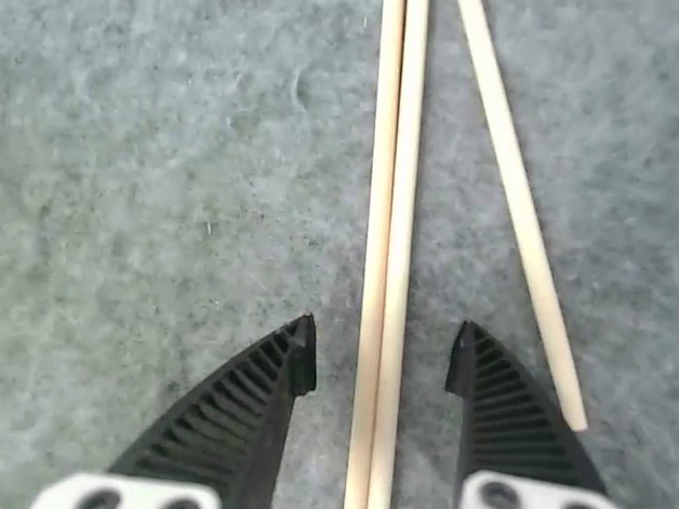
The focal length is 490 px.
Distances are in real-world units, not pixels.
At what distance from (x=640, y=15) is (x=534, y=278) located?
0.073 meters

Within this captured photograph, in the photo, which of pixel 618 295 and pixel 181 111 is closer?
pixel 618 295

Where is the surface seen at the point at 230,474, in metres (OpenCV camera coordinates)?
(-0.018, 0.037, 0.082)

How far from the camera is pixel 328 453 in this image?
132 millimetres

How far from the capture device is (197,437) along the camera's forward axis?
0.293 ft

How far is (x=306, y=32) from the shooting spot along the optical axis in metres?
0.148

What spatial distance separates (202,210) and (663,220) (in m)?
0.125

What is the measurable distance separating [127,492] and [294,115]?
10.8 centimetres

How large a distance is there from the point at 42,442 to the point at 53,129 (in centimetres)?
10.1

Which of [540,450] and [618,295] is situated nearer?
[540,450]

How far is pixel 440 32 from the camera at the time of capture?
0.136 meters

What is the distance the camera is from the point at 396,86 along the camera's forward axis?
136 millimetres

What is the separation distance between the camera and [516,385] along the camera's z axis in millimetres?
101

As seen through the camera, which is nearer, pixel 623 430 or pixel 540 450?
pixel 540 450

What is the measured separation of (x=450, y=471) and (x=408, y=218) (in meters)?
0.065

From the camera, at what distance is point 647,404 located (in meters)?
0.113

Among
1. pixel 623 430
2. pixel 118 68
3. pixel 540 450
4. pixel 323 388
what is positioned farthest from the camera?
pixel 118 68

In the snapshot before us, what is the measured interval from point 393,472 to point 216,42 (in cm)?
13.7

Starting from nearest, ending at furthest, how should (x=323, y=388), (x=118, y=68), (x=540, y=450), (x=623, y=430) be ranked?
(x=540, y=450)
(x=623, y=430)
(x=323, y=388)
(x=118, y=68)

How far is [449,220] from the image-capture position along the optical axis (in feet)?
0.427

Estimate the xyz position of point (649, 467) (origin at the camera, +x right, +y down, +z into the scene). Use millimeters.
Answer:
(71, 49, 110)

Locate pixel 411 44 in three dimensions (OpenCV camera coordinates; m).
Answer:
(0.020, -0.058, 0.135)

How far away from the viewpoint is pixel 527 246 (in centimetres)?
12.1
